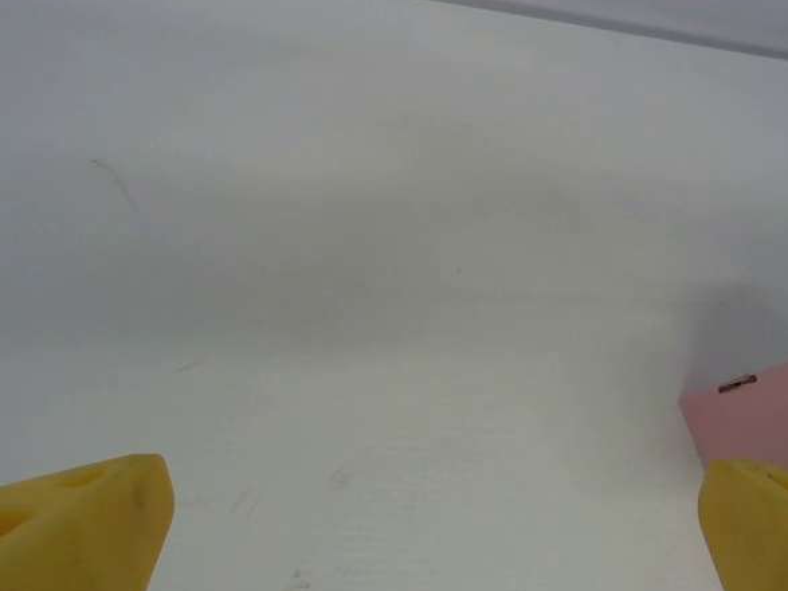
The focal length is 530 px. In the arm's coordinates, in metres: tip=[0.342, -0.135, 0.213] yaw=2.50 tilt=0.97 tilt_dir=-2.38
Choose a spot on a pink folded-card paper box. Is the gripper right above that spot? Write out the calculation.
Pink folded-card paper box: at (785, 415)
Spot straight below the gripper: (342, 535)
Error right in the picture ≈ 0.207 m
Error up in the picture ≈ 0.052 m
Picture right, in the arm's axes = (cos(yaw), sin(yaw)) = (cos(2.50), sin(2.50)) = (-0.801, 0.598)
Picture up, in the arm's axes = (-sin(yaw), cos(yaw)) = (-0.598, -0.801)
Move = error right · picture right + error up · picture up = 0.207 · (-0.801, 0.598) + 0.052 · (-0.598, -0.801) = (-0.197, 0.082) m
Target = tip + move = (0.342, -0.135) + (-0.197, 0.082) = (0.145, -0.053) m
Length of the move = √((-0.197)² + 0.082²) = 0.213 m
Lined up (within 0.02 m)? 0.213 ≥ 0.02, so no
